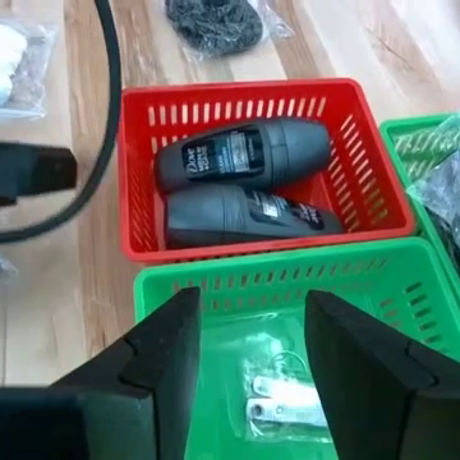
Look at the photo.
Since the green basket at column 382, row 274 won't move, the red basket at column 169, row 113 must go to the right in the image to meet it.
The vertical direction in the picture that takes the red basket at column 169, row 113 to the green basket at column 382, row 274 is down.
